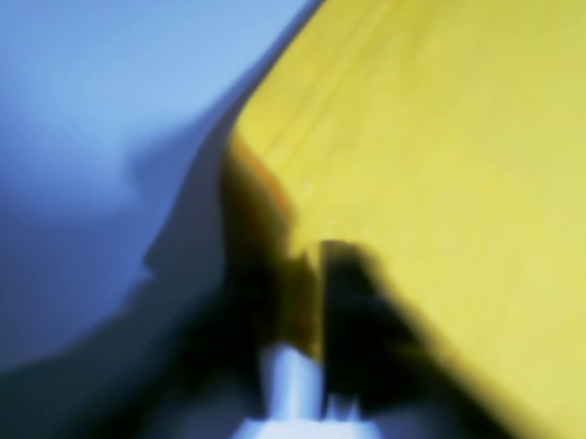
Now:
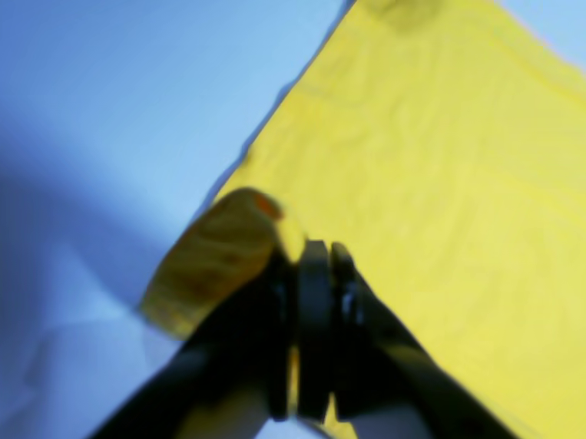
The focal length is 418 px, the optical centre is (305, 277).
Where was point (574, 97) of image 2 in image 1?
out of view
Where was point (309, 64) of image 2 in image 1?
out of view
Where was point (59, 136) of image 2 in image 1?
out of view
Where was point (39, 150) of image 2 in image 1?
out of view
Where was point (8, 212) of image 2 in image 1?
out of view
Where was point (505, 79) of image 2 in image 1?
out of view
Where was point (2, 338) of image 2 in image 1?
out of view
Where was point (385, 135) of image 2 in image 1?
out of view
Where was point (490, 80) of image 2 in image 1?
out of view
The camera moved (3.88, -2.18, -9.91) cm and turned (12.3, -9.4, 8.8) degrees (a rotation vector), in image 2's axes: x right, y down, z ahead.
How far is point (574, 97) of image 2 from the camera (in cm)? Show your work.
In image 1: out of view, so can't triangulate
Estimated depth ≈ 38.8 cm
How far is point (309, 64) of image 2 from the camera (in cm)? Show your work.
In image 1: out of view, so can't triangulate
Estimated depth ≈ 29.2 cm
